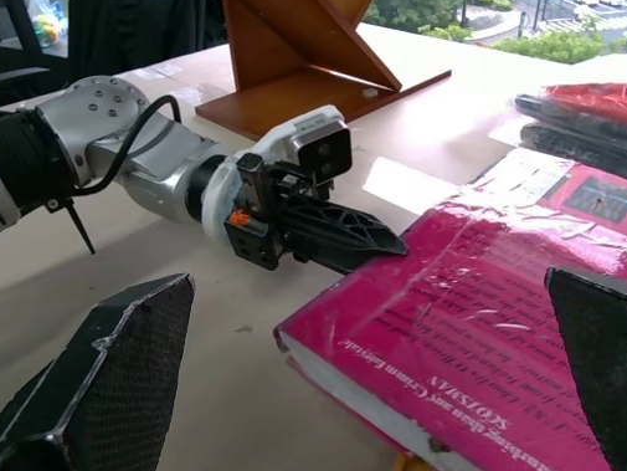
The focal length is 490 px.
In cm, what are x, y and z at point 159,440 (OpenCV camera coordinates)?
(-2.5, 3.4, 8.1)

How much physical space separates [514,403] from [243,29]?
547 millimetres

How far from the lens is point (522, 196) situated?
30.2 cm

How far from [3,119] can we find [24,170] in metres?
0.034

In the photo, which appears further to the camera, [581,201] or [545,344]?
[581,201]

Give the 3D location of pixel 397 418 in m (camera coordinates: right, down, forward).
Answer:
(0.033, 0.072, 0.192)

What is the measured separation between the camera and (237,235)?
0.288 m

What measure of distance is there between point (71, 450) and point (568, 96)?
47.0 cm

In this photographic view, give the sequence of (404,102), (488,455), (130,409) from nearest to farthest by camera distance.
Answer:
1. (130,409)
2. (488,455)
3. (404,102)

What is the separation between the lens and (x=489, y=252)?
258 millimetres

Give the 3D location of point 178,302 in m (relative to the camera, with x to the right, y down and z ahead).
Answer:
(-0.026, 0.013, 0.095)

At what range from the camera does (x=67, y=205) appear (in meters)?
0.325

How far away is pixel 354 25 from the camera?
1.816 feet

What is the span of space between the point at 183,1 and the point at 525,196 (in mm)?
978

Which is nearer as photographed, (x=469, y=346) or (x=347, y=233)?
(x=469, y=346)

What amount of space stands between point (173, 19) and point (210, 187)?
890 millimetres

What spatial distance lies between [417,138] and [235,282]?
0.263 m

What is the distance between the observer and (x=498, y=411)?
17.9 cm

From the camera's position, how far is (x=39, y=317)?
0.326m

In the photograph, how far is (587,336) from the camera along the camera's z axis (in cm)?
8.5

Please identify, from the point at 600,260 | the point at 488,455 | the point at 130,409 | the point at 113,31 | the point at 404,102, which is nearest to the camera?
the point at 130,409

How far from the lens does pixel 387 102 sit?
583 millimetres

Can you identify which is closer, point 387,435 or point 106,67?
point 387,435
